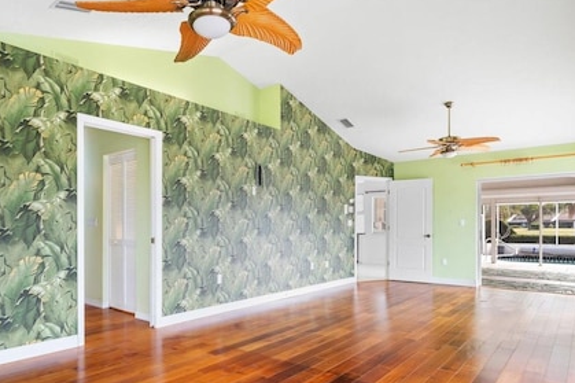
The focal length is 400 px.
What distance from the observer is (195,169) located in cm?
466

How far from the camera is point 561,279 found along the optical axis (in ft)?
29.0

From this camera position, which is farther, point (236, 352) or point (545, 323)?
point (545, 323)

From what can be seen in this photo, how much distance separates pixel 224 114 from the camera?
507 cm

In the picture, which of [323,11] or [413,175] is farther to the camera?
[413,175]

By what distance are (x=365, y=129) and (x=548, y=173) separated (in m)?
3.13

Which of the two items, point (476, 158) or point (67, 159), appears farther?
point (476, 158)

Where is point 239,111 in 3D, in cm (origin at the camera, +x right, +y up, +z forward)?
(-71, 113, 574)

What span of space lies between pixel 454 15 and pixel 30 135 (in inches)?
160

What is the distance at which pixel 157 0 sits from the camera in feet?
6.79

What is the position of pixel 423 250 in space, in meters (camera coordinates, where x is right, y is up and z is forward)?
(2.63, -1.18, 8.05)

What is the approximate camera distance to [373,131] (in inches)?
280

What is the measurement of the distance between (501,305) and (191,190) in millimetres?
4524

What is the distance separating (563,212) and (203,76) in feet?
47.1

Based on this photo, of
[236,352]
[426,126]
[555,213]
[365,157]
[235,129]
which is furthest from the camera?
[555,213]

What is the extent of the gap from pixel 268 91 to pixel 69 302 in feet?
13.3

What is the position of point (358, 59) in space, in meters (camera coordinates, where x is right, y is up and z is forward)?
(0.84, 1.59, 5.06)

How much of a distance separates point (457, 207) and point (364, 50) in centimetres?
428

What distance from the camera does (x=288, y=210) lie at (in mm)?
6038

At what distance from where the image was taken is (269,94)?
6074 millimetres

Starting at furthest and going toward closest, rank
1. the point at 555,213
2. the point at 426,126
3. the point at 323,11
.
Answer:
the point at 555,213 > the point at 426,126 > the point at 323,11

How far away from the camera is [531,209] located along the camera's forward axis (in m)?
15.2

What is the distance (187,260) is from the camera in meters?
4.48
